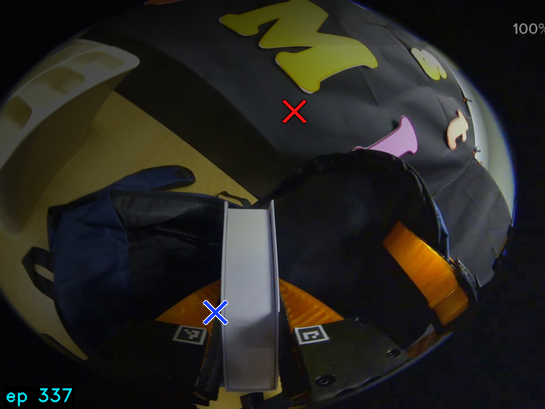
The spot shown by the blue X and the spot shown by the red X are 40.9 cm apart.
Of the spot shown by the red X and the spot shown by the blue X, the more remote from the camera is the spot shown by the red X.
